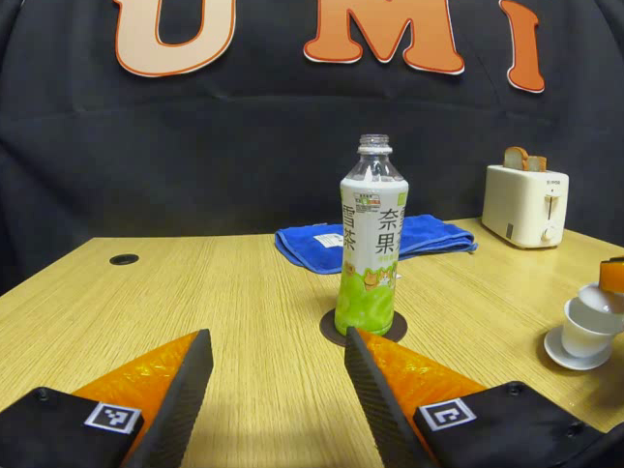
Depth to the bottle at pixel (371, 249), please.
About 27 centimetres
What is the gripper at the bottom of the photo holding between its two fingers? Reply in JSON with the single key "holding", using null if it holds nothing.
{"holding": null}
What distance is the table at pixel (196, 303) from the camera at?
About 36 centimetres
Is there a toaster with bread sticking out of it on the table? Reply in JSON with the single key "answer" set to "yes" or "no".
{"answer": "yes"}
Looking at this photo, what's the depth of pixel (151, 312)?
About 33 centimetres
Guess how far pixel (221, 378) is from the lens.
About 24 centimetres
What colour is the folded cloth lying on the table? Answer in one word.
Blue
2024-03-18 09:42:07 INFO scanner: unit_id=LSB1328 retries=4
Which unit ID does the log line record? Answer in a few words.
LSB1328
